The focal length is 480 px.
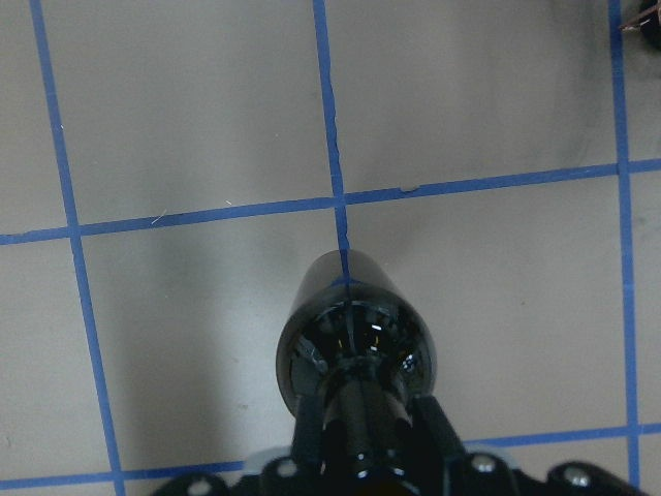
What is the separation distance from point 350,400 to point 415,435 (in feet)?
0.080

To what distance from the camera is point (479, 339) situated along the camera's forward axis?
0.432 metres

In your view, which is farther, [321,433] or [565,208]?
[565,208]

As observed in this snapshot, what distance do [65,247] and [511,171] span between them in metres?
0.405

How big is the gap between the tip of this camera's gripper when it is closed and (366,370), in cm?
1.9

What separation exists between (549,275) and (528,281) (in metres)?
0.020

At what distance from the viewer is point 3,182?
430mm

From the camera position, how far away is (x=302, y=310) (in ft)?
0.700

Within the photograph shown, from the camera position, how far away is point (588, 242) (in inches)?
16.43

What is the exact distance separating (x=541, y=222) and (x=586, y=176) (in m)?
0.054

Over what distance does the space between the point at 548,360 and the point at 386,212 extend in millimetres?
199

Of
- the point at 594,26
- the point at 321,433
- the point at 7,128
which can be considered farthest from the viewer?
the point at 7,128

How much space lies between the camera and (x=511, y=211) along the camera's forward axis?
1.366 feet

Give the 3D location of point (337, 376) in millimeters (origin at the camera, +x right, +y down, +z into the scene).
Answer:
(0, 47, 172)

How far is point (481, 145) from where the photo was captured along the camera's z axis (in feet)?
1.346

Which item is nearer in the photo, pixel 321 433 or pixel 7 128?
pixel 321 433

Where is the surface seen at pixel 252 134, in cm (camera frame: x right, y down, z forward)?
(-7.3, -9.6, 41.6)

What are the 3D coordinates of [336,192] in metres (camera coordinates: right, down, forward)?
(0.000, -0.046, 0.420)

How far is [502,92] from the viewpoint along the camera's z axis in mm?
404

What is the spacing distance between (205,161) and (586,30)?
1.120ft

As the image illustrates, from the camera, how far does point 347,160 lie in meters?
0.416

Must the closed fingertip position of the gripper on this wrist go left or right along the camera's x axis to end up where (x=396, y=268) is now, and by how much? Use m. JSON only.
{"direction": "right", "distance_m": 0.042}

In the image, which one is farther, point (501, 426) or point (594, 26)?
point (501, 426)

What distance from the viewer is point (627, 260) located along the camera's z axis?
1.372ft

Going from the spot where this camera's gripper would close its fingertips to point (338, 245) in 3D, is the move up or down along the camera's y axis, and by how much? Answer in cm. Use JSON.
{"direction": "up", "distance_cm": 6.0}

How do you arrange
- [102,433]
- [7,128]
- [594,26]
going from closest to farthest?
[594,26]
[7,128]
[102,433]

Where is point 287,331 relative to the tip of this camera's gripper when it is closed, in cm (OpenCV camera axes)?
(-3.3, -2.2, 5.3)
